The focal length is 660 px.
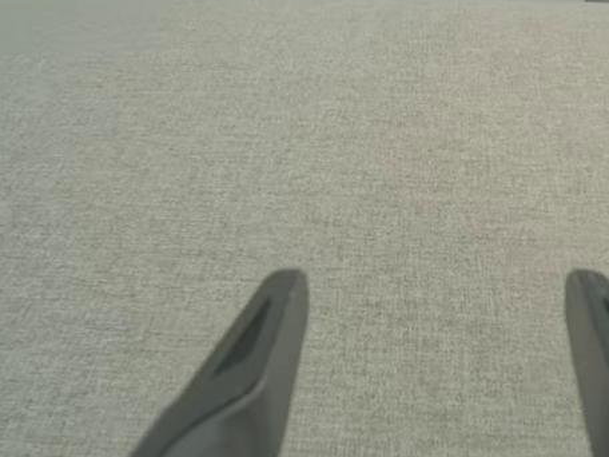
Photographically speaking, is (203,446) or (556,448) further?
(556,448)

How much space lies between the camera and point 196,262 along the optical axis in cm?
22.7

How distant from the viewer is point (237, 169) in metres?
0.265

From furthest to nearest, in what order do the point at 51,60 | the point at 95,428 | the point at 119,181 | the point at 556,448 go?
the point at 51,60 → the point at 119,181 → the point at 95,428 → the point at 556,448

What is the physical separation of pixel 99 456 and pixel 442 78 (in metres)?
0.222

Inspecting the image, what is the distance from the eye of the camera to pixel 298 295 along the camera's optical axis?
100 mm

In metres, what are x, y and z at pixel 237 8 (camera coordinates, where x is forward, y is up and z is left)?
(0.409, 0.133, 0.038)

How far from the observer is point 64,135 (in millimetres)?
300

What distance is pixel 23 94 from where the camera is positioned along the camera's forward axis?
336mm

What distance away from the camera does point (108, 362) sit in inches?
7.94

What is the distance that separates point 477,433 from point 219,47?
0.847 feet

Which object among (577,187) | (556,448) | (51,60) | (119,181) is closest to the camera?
(556,448)

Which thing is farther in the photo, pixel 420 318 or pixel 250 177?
pixel 250 177

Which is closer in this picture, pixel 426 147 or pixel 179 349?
pixel 179 349

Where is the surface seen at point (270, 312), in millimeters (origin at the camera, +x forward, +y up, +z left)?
(97, -12, 4)

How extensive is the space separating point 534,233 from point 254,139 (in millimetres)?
124

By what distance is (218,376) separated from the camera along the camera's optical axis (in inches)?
3.37

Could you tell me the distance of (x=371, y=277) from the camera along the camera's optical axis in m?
0.213

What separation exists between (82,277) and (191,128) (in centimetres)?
9.0

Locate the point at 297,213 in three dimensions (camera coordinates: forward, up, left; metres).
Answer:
(0.241, 0.006, 0.001)

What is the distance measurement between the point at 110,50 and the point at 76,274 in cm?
18.0

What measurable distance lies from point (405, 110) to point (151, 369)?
15.8 cm

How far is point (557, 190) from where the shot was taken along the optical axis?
9.25 inches
